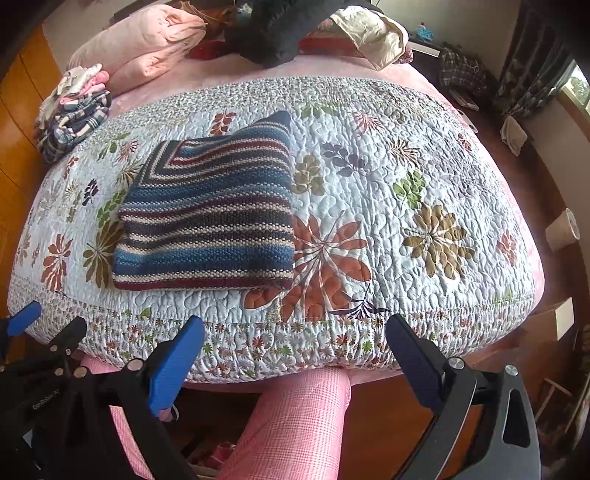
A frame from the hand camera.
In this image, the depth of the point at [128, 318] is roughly 27.5 cm.
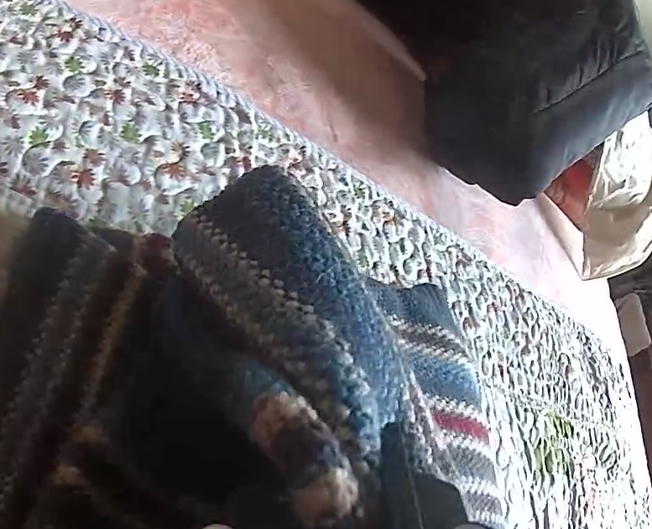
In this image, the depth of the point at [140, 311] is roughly 23.1 cm.
